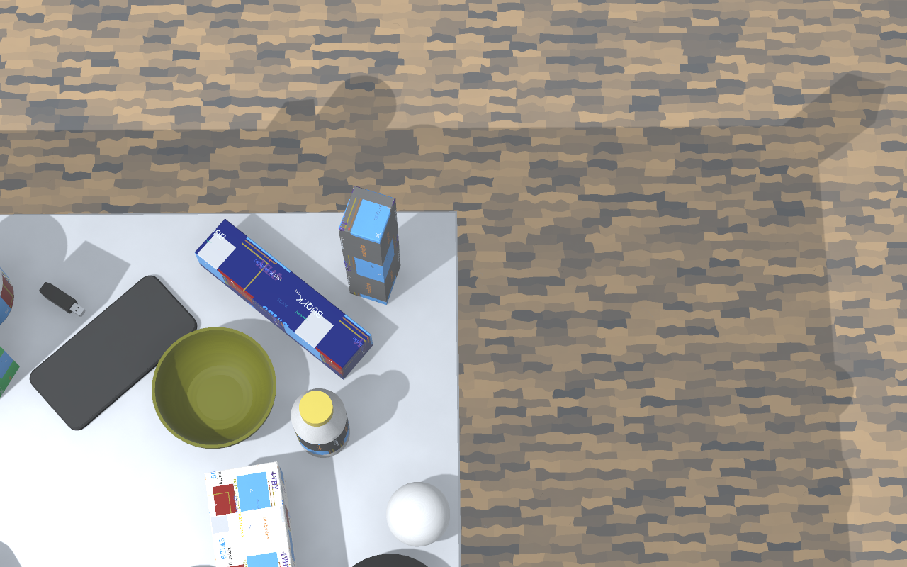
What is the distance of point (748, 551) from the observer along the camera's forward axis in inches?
94.98

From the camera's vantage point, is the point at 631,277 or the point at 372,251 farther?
the point at 631,277

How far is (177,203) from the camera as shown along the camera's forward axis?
2569 millimetres

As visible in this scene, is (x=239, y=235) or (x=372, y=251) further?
(x=239, y=235)

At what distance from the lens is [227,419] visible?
1550 millimetres

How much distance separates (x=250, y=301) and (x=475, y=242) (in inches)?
39.88

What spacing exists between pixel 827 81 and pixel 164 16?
1.082m

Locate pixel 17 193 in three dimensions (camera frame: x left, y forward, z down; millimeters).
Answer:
(687, 2571, -141)

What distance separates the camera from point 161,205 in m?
2.567

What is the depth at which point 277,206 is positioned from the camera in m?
2.568

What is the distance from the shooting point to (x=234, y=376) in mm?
1562

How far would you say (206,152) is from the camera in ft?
8.512

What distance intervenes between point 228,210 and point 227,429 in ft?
3.483

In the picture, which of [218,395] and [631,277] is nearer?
[218,395]

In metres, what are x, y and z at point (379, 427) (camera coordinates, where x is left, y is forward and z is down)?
(0.070, 1.553, 0.136)

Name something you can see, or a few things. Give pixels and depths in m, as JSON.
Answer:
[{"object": "ball", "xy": [418, 514], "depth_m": 1.470}, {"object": "bottle", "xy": [320, 422], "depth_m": 1.447}]

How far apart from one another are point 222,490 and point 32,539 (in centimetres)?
20.2

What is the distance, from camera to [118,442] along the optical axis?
60.89 inches
